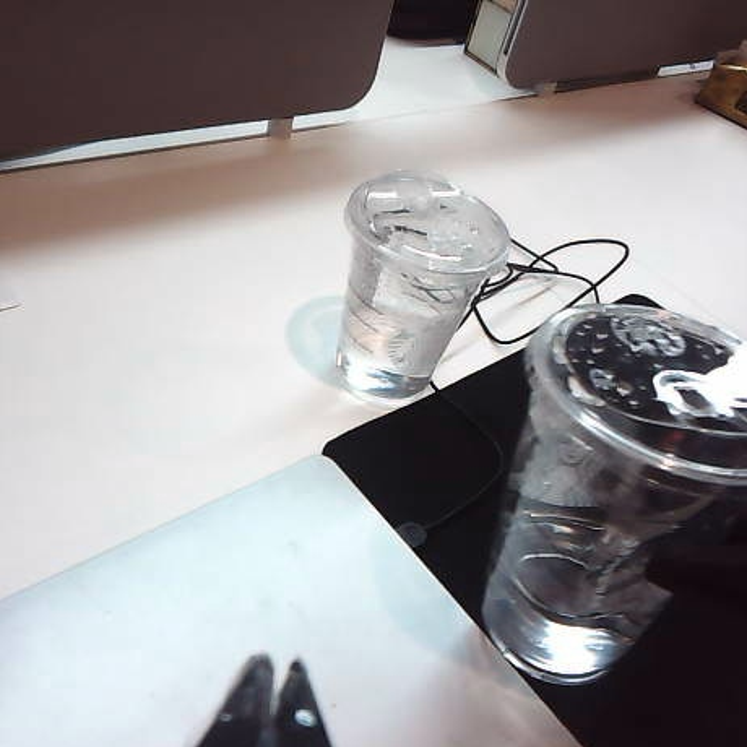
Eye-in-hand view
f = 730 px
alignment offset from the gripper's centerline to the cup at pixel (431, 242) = 0.052 m right, then 0.049 m down
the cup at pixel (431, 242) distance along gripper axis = 0.343 m
